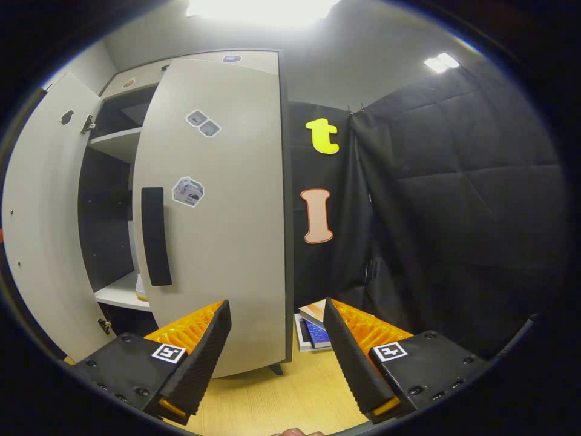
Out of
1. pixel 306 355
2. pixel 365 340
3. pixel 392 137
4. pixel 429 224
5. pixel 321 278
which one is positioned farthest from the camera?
pixel 321 278

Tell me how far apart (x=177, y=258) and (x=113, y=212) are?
43.0 cm

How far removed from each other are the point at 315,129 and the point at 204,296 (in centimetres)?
108.6

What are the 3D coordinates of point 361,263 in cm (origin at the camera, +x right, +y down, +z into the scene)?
(38.8, 27.5, 97.1)

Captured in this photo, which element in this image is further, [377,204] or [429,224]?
[377,204]

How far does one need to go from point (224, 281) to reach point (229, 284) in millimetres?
12

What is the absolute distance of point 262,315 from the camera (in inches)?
11.94

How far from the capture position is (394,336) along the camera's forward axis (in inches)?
3.04

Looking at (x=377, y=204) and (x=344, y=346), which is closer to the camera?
(x=344, y=346)

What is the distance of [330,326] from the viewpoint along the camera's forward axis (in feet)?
0.389

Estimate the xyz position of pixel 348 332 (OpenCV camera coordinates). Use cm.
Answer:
(3.6, 7.6, 9.1)

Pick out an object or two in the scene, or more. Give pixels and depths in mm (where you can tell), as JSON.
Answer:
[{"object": "flat black handle", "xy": [155, 236], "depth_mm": 213}, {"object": "pale grey shoe cabinet", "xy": [227, 57]}, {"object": "light-coloured shoe", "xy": [140, 294]}]

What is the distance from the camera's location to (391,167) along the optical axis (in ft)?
2.600

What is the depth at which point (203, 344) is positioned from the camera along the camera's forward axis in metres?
0.074

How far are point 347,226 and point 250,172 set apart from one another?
79.7 cm

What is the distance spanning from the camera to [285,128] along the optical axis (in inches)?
12.44

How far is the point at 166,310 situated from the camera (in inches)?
8.93

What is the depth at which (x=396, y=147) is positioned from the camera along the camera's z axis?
0.743m
